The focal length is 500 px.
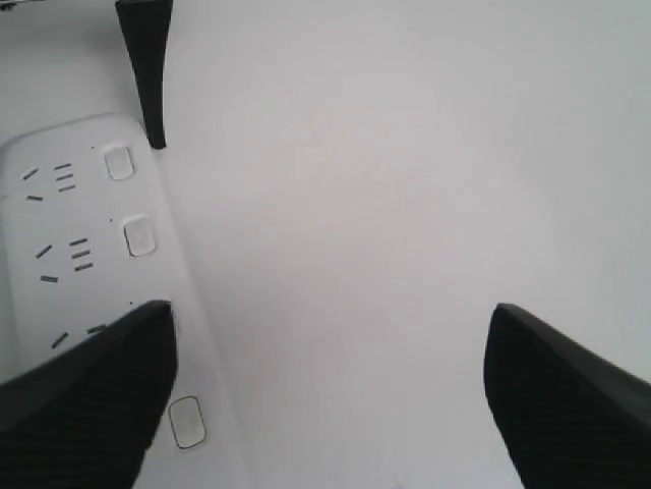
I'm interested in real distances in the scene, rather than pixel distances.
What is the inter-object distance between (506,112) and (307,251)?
154mm

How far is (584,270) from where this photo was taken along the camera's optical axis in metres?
0.268

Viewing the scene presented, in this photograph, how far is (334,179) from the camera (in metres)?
0.281

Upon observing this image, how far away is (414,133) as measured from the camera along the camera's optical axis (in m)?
0.299

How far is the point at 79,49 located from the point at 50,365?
10.92 inches

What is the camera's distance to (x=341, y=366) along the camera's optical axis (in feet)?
0.780

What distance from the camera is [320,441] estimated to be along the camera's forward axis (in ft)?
0.733

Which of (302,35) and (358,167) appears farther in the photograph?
(302,35)

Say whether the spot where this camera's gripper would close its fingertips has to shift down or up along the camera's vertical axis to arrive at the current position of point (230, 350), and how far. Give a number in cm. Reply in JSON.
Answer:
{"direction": "down", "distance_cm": 2.6}

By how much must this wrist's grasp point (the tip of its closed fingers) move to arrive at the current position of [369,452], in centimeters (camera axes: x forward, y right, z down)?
(10.3, 1.8, 6.8)

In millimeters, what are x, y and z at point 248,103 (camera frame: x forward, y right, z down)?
(299, -45, -71)

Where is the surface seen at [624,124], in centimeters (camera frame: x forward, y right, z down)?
(31.1, 18.4, -6.1)

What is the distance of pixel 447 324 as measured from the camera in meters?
0.250

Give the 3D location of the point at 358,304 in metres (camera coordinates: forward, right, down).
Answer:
(0.251, 0.017, 0.040)

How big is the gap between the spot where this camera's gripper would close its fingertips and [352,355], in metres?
0.124

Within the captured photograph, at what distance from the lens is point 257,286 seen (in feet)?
0.824

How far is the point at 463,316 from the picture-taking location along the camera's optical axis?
0.828 feet

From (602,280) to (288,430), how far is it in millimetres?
179

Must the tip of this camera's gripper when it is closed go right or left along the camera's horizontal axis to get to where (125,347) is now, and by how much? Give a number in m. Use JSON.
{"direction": "left", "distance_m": 0.039}

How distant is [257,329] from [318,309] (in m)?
0.031

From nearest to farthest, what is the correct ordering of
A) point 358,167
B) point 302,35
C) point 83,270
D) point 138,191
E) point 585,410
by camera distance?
1. point 585,410
2. point 83,270
3. point 138,191
4. point 358,167
5. point 302,35

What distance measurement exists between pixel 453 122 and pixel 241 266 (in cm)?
15.4

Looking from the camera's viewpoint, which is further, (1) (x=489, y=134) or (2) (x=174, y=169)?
(1) (x=489, y=134)

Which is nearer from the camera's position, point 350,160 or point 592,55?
point 350,160

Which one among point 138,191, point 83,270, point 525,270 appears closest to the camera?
point 83,270

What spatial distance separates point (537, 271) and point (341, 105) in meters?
0.146

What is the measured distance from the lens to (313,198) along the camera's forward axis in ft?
0.904
